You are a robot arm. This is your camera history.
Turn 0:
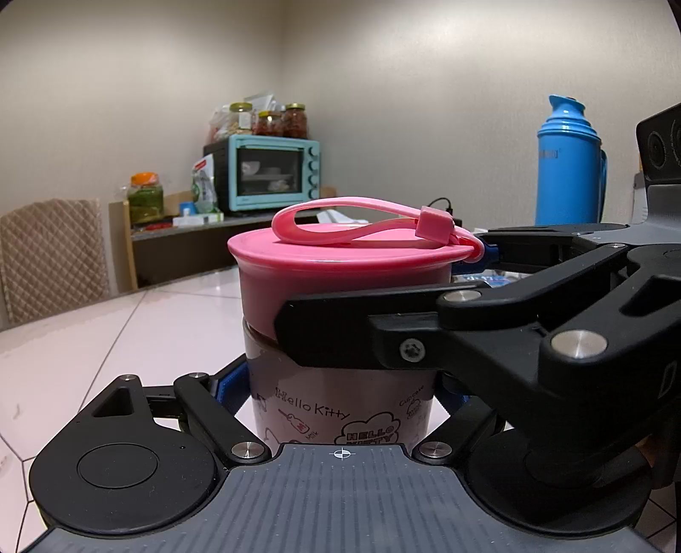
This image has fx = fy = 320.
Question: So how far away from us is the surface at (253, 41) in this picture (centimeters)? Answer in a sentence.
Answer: Looking through the camera, the surface at (253, 41) is about 122.3 centimeters away.

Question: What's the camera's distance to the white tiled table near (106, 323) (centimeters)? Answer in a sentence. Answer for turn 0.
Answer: The distance between the lens and the white tiled table near (106, 323) is 34.4 centimeters.

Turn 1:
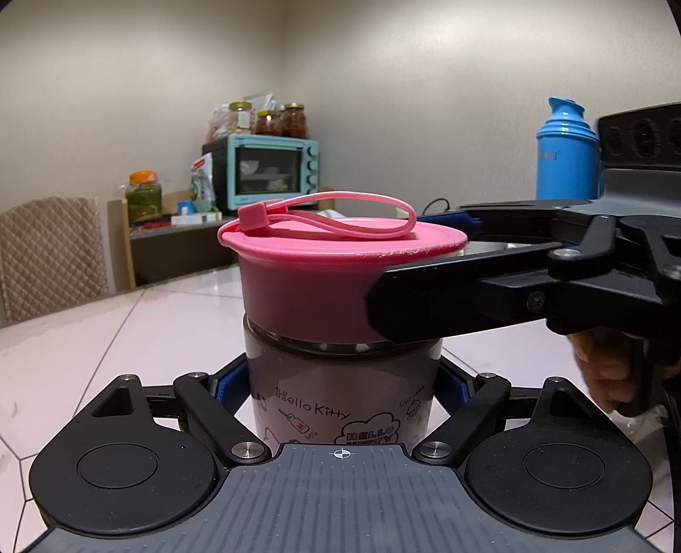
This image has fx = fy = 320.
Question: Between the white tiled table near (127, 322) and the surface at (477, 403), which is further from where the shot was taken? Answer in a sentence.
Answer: When the surface at (477, 403) and the white tiled table near (127, 322) are compared by camera distance, the farther is the white tiled table near (127, 322).

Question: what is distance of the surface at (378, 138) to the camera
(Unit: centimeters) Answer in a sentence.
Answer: From the viewpoint of this photo, the surface at (378, 138) is 115.3 centimeters away.

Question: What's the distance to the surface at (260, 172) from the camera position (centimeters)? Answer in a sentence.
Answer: The surface at (260, 172) lies at roughly 118.4 centimeters from the camera.

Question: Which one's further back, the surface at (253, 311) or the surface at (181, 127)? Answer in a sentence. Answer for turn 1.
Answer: Of the pair the surface at (253, 311) and the surface at (181, 127), the one farther out is the surface at (181, 127).

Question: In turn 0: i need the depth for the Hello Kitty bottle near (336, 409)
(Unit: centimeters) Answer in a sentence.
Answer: The range from the camera to the Hello Kitty bottle near (336, 409) is 9.5 centimeters.

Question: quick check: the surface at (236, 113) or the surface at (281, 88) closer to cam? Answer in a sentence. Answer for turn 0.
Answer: The nearer to the camera, of the surface at (236, 113) and the surface at (281, 88), is the surface at (236, 113).

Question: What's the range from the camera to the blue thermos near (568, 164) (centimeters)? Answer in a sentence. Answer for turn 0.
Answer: Looking through the camera, the blue thermos near (568, 164) is about 38.2 centimeters away.

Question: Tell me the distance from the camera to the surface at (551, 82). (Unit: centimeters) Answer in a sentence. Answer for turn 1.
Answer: Measured from the camera, the surface at (551, 82) is 69.7 centimeters away.

